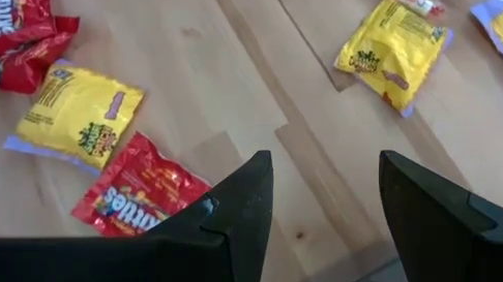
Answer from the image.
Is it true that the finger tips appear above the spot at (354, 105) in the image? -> No.
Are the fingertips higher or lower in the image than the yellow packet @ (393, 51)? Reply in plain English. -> In the image, the fingertips appear lower than the yellow packet @ (393, 51).
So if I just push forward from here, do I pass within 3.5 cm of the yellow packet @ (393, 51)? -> no
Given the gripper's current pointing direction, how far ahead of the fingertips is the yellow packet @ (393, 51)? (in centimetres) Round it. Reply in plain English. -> The along-axis distance from the fingertips to the yellow packet @ (393, 51) works out to 15 cm.
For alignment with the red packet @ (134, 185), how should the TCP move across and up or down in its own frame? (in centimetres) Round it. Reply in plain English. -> The in-plane displacement from the gripper axis to the red packet @ (134, 185) amounts to 13 cm left and 8 cm down.
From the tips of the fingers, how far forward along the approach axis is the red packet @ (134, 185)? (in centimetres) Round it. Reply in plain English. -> The along-axis distance from the fingertips to the red packet @ (134, 185) works out to 11 cm.
